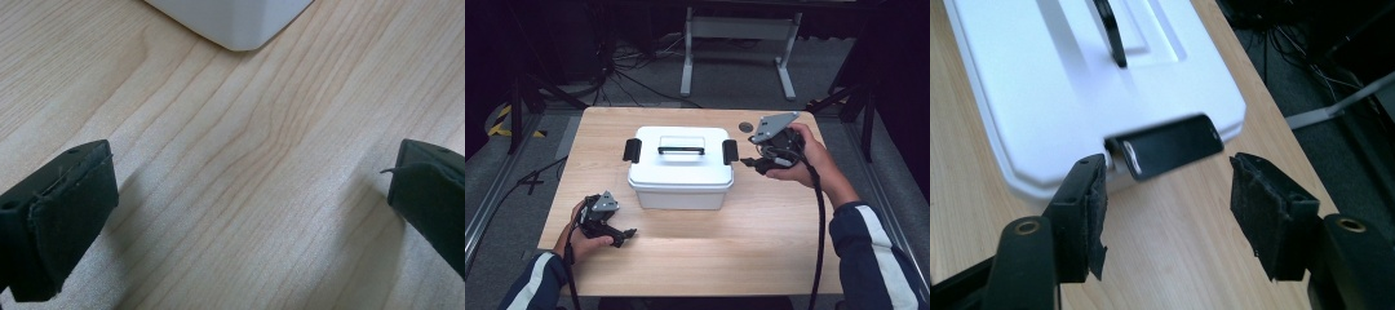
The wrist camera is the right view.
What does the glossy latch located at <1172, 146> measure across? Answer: 0.027 m
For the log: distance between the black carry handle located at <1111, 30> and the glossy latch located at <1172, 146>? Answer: 0.075 m
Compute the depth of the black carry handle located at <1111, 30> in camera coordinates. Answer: 0.161 m
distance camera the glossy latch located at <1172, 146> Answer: 0.156 m
